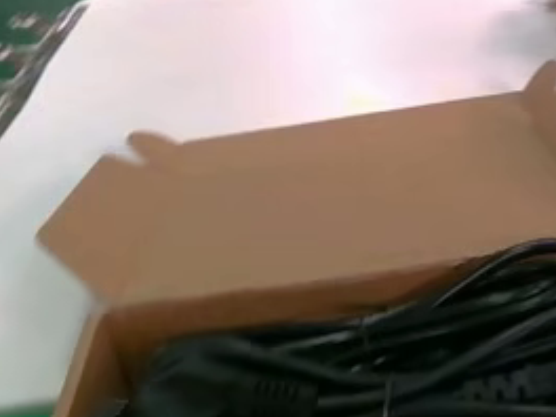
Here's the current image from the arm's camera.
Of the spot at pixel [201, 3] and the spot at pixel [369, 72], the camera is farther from the spot at pixel [201, 3].
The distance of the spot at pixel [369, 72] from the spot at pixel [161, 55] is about 0.197 m.
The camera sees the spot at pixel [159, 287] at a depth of 0.392 m.
